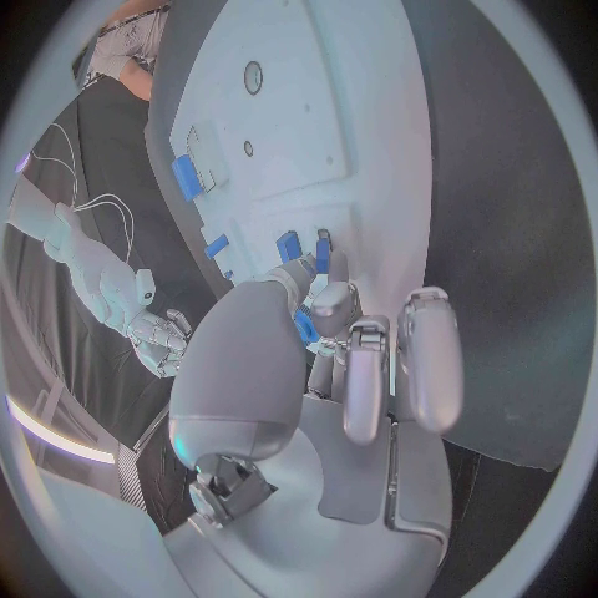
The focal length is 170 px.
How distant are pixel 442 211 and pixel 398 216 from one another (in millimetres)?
29

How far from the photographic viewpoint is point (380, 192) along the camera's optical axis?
0.09 m

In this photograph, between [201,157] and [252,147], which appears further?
[201,157]

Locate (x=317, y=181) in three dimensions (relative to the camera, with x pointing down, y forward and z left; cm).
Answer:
(-6.8, 10.8, -1.1)

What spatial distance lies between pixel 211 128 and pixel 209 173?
0.147 ft

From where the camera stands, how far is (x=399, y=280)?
112mm

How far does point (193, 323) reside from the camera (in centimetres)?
104.2

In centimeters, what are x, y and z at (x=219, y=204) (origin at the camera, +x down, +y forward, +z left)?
(-11.9, 22.9, 12.7)

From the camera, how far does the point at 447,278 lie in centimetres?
9.0

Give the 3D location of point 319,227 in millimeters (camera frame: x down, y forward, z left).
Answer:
(-48, 133, -14)

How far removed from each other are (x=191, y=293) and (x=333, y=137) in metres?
1.18

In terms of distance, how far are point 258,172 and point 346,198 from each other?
3.47 inches

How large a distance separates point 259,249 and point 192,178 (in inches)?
6.40

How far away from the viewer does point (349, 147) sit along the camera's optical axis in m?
0.09

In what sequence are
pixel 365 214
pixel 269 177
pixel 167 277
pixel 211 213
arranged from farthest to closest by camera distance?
pixel 167 277 > pixel 211 213 > pixel 269 177 > pixel 365 214

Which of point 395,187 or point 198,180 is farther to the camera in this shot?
point 198,180

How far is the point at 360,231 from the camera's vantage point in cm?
11.3

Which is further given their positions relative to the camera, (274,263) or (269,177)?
(274,263)

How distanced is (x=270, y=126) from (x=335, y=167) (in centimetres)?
6.1

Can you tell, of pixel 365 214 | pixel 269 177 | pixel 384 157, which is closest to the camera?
pixel 384 157

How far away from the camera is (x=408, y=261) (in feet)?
0.33

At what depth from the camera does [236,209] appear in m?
0.20

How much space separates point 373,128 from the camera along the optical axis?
0.236 ft
